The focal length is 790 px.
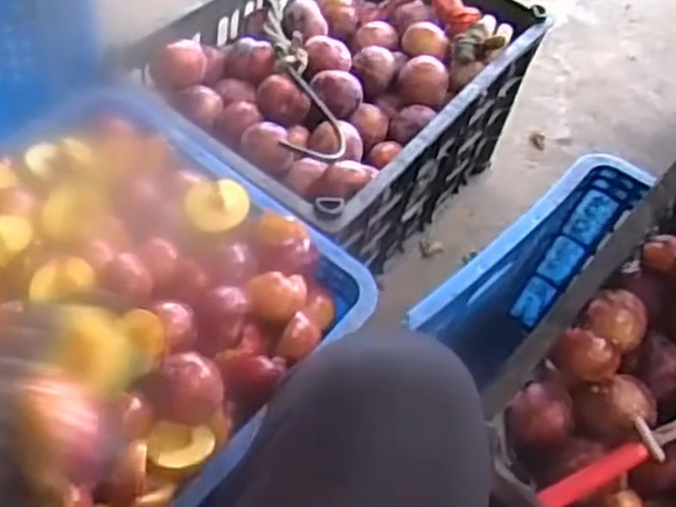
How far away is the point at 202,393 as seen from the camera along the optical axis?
59.5 centimetres

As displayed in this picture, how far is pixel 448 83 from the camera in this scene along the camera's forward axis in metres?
0.995

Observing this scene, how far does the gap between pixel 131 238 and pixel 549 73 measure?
3.078 feet

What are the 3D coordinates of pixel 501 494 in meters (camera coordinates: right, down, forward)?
(0.116, 0.172, 0.572)

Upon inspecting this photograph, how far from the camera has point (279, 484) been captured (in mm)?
468

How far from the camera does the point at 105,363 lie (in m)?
0.385

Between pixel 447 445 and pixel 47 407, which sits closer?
pixel 47 407

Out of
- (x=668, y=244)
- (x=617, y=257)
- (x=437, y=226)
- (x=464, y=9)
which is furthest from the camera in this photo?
(x=437, y=226)

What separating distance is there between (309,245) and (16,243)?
0.811 ft

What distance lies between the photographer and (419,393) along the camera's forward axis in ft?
1.577

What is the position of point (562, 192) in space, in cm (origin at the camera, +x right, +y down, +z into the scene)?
(22.6, -6.2, 81.6)

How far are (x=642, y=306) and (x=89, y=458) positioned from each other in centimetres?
47.3

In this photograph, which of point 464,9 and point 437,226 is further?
point 437,226

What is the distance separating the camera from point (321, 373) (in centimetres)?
48.1

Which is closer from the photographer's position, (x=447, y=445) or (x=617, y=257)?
(x=447, y=445)

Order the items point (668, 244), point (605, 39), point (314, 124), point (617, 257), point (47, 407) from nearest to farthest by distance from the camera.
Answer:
point (47, 407), point (617, 257), point (668, 244), point (314, 124), point (605, 39)

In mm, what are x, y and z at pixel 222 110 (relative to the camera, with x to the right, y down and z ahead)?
(-129, -159, 875)

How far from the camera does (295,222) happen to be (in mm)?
711

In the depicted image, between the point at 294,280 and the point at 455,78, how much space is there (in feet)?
1.428

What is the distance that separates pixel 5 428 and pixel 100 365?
0.062 metres

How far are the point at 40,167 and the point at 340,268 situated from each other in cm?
30.3

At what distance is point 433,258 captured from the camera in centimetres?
113.9

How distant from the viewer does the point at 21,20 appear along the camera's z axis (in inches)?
30.60
